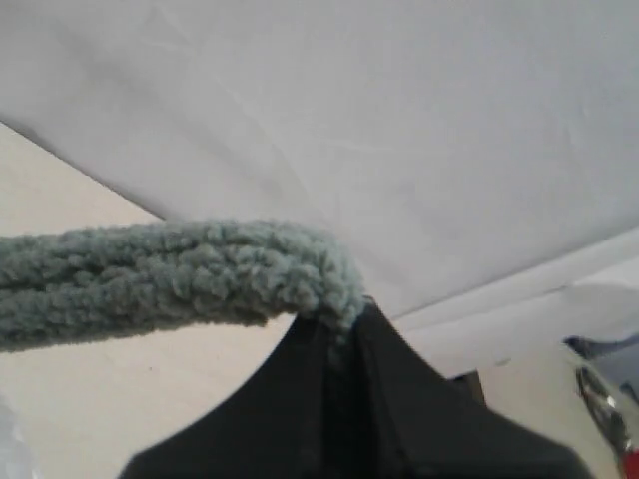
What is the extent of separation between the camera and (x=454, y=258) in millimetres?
590

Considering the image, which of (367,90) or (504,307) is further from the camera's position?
(504,307)

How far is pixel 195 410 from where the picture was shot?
0.45 m

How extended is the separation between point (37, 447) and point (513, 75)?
459 millimetres

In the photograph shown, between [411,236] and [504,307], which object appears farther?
[504,307]

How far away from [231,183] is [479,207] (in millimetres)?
265

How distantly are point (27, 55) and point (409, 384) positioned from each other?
455mm

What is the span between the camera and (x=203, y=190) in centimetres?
51.7

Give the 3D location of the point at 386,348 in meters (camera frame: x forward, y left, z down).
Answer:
(0.089, -0.012, 0.023)

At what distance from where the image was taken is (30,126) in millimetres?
463

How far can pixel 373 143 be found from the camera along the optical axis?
0.47 metres

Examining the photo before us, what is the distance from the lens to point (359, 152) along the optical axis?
1.572 feet

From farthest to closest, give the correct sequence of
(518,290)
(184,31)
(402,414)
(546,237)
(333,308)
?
(518,290) → (546,237) → (184,31) → (333,308) → (402,414)

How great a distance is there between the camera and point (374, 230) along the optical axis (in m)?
0.56

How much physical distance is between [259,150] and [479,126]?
20.9 cm

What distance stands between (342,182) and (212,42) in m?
0.18

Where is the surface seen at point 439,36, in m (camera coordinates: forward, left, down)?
(0.397, -0.097, -0.147)

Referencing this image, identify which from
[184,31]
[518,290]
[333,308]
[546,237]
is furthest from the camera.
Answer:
[518,290]

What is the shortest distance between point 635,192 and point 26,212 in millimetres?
579

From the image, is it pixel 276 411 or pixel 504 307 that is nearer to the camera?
pixel 276 411

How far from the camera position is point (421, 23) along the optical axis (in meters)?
0.39

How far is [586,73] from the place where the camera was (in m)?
0.41

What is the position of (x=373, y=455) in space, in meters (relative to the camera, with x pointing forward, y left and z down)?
(0.068, -0.008, 0.032)
